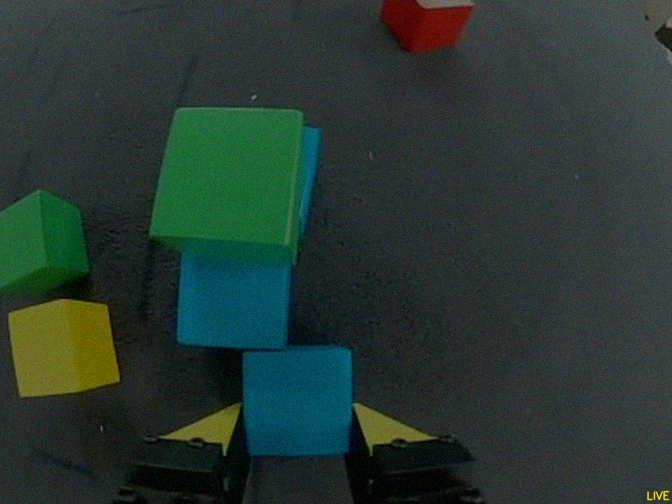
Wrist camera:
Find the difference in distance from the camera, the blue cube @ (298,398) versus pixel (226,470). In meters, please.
0.025m.
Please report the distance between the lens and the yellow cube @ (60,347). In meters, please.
0.086m.
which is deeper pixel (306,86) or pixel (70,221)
Pixel (306,86).
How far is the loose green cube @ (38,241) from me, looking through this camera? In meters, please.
0.091m.
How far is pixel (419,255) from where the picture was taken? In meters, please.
0.132m.
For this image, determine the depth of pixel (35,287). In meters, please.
0.103m.
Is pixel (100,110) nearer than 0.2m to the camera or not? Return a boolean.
True
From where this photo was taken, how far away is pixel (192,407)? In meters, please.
0.114m.
